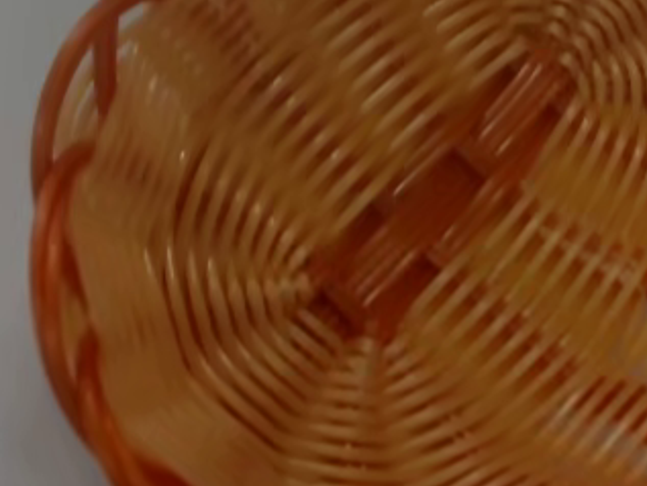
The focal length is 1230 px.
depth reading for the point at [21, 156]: 20.2 centimeters
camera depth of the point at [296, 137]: 21.3 centimeters
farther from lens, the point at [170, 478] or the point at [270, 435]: the point at [270, 435]
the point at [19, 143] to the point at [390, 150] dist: 6.3 centimeters
